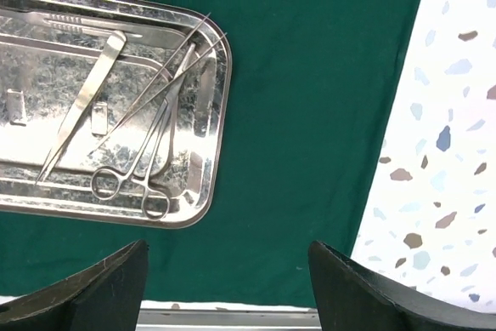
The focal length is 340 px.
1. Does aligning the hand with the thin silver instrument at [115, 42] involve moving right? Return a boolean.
false
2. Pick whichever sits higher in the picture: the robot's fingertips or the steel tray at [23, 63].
the steel tray at [23, 63]
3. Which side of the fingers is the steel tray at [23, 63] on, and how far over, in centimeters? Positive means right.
-14.5
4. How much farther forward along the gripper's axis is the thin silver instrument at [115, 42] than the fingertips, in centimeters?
15.4
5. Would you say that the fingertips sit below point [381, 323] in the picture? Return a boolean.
false
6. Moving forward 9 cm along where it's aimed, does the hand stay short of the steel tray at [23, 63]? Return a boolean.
true
